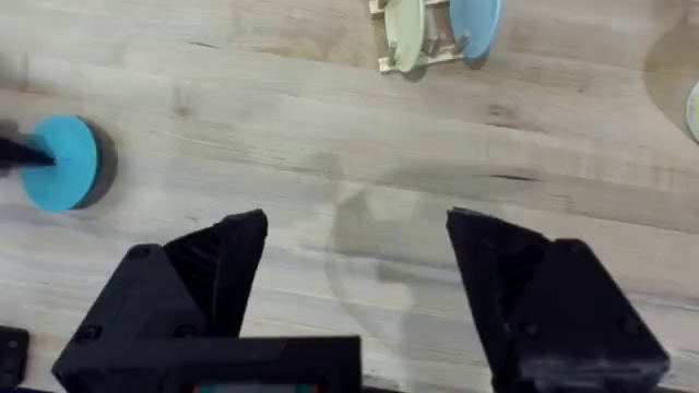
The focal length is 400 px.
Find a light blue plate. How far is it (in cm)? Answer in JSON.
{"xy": [59, 183], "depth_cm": 48.4}
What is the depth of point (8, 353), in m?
0.478
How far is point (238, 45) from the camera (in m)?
0.483
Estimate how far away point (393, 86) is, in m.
0.480
